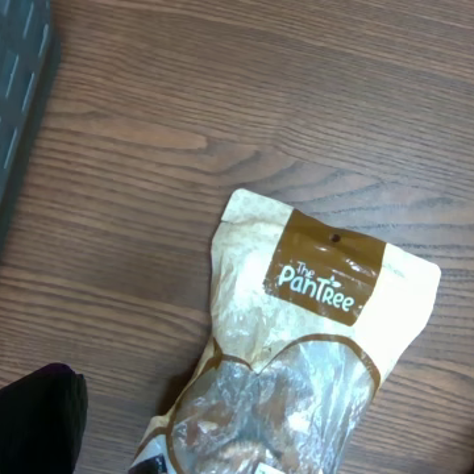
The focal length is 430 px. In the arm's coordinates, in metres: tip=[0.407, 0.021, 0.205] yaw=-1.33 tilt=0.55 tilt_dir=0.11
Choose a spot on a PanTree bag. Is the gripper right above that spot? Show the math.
PanTree bag: pixel (324, 294)
Spot straight below the gripper: (258, 316)
Offset right in the image ~ 0.042 m
Offset up in the image ~ 0.014 m
Image right, in the arm's axes = (cos(yaw), sin(yaw)) = (cos(-1.33), sin(-1.33)) = (0.238, -0.971)
Image up, in the arm's axes = (-sin(yaw), cos(yaw)) = (0.971, 0.238)
Move = offset right * image right + offset up * image up = 0.042 * (0.238, -0.971) + 0.014 * (0.971, 0.238) = (0.024, -0.037) m
New position = tip + move = (0.407, 0.021) + (0.024, -0.037) = (0.431, -0.016) m
Distance to move = sqrt(0.024**2 + (-0.037)**2) = 0.044 m
Lined up (within 0.02 m)? 0.044 >= 0.02, so no
